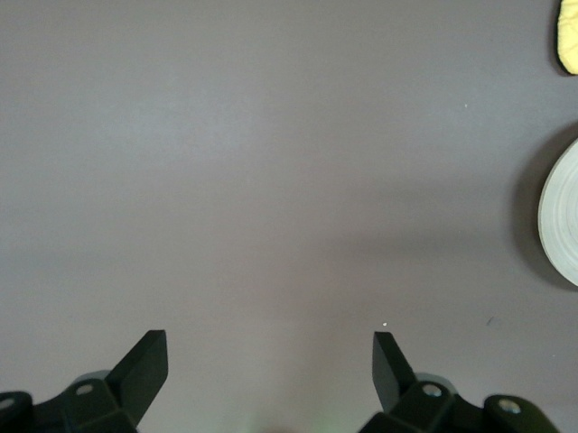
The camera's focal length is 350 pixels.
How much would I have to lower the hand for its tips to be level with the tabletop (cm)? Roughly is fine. 44 centimeters.
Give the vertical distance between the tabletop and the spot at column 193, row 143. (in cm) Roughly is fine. 0 centimeters.
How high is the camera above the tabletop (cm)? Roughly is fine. 59 centimeters.
